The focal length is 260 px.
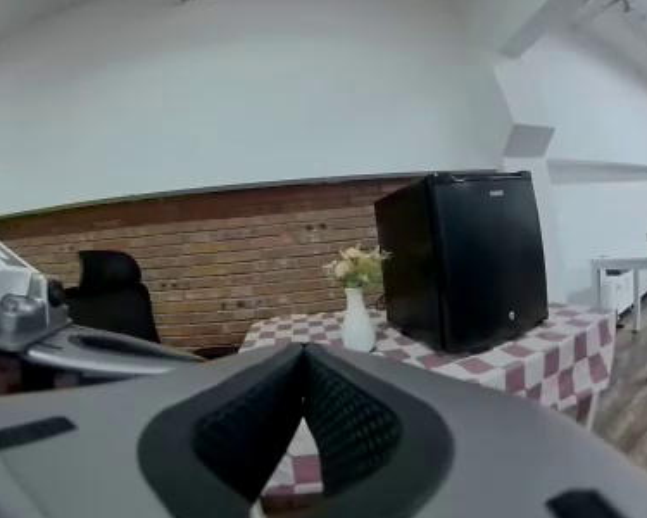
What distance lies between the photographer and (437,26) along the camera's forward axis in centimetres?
132.1

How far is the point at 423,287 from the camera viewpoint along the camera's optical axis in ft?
2.43

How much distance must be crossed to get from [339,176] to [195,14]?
4.626ft

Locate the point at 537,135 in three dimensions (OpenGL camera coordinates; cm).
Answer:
(132.5, 69.0, -122.8)

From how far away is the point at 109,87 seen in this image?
102.0 centimetres

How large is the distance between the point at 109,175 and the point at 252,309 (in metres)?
1.05

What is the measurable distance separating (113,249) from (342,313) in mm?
1299

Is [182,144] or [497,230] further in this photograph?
[182,144]

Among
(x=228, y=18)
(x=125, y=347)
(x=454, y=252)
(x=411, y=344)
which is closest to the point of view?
(x=125, y=347)

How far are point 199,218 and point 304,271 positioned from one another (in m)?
0.63

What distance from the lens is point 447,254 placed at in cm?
63.5

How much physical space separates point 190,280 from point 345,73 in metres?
1.43

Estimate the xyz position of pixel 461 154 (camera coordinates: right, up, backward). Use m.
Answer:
(0.820, 0.584, -1.351)

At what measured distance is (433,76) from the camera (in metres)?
1.32

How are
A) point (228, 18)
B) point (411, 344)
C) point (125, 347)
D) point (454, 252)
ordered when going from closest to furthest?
point (125, 347) < point (454, 252) < point (411, 344) < point (228, 18)

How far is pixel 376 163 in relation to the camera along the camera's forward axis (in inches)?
50.16

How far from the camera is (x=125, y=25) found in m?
0.99

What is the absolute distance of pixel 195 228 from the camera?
1270mm

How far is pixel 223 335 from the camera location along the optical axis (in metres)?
1.31

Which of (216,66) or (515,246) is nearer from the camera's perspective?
(515,246)

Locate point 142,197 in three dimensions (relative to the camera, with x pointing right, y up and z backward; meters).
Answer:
(-0.934, 0.289, -1.135)

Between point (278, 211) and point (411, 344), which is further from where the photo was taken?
point (278, 211)

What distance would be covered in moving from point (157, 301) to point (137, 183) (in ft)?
2.06
